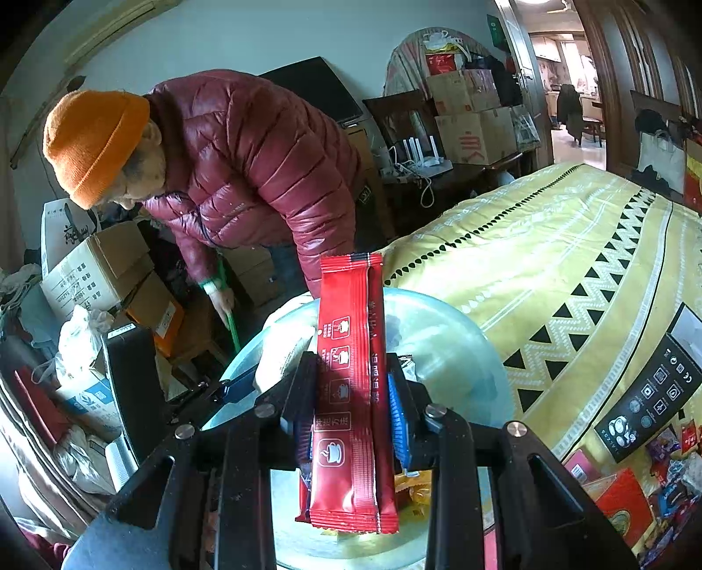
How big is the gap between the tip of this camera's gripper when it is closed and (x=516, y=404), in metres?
0.299

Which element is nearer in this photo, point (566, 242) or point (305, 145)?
point (305, 145)

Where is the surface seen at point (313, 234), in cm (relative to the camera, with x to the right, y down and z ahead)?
(-6.1, -9.4, 43.3)

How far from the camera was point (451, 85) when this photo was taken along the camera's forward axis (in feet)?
3.759

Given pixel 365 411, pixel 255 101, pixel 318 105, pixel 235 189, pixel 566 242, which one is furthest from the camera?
pixel 318 105

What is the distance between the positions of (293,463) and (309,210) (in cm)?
39.3

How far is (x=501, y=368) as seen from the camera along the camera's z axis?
0.211 meters

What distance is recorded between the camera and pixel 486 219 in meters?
0.623

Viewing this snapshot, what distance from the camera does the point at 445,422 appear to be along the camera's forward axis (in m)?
0.073

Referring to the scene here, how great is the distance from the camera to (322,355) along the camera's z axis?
0.112 meters

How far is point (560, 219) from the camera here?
52.9 cm

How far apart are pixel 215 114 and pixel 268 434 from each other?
1.356 feet

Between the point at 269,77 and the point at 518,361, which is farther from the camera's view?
the point at 269,77

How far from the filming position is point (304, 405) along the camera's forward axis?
0.084 meters

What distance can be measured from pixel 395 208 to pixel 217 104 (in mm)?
1118

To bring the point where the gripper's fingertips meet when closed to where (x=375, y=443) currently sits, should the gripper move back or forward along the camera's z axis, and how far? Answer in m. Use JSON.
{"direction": "back", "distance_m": 0.040}

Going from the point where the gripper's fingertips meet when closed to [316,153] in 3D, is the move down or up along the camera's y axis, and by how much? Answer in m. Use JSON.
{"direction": "up", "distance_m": 0.255}

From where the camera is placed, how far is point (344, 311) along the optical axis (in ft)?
0.399

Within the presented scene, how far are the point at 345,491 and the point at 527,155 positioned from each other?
2124mm

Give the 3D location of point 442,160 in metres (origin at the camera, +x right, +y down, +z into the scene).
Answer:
(0.516, -0.735, 1.319)

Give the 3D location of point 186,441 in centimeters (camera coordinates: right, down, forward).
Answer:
(-4.9, 4.5, 6.0)

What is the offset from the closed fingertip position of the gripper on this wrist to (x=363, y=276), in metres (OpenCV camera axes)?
(0.005, -0.044, 0.001)

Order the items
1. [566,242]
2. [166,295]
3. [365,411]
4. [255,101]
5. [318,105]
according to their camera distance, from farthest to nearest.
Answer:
[318,105], [166,295], [566,242], [255,101], [365,411]

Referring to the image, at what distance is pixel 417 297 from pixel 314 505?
284 mm

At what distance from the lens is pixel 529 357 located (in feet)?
1.092

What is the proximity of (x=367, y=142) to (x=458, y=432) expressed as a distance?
119.5 centimetres

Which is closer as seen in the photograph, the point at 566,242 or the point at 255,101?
the point at 255,101
